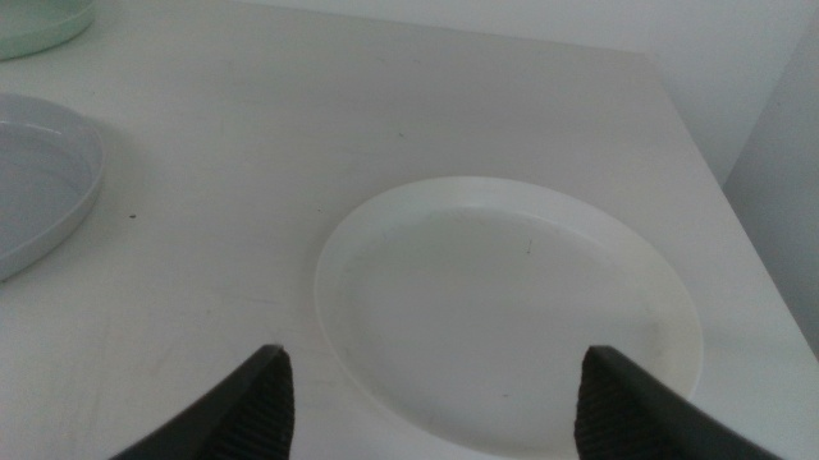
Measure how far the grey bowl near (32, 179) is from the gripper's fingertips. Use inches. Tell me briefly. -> 13.0 inches away.
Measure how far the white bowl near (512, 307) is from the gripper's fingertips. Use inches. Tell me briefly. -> 7.5 inches away.
